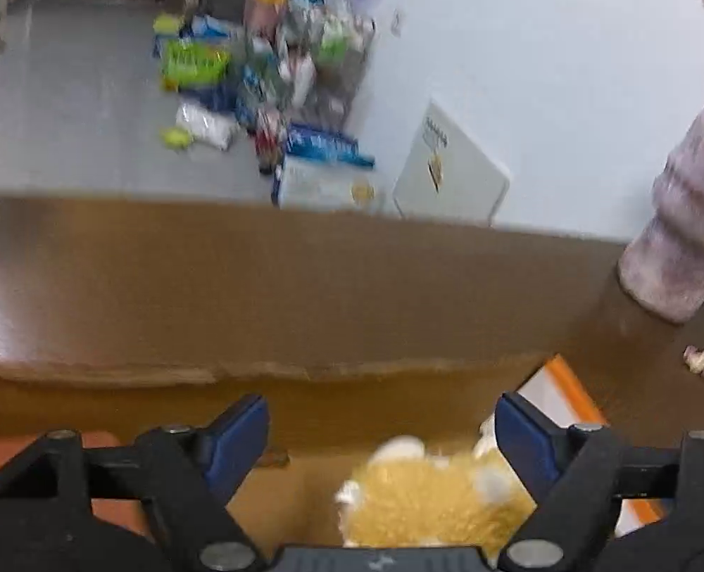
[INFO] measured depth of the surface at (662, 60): 713mm
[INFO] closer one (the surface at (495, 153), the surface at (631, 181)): The surface at (631, 181)
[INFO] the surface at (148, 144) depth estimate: 1940mm
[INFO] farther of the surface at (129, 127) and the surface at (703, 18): The surface at (129, 127)
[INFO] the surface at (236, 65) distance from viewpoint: 2301mm
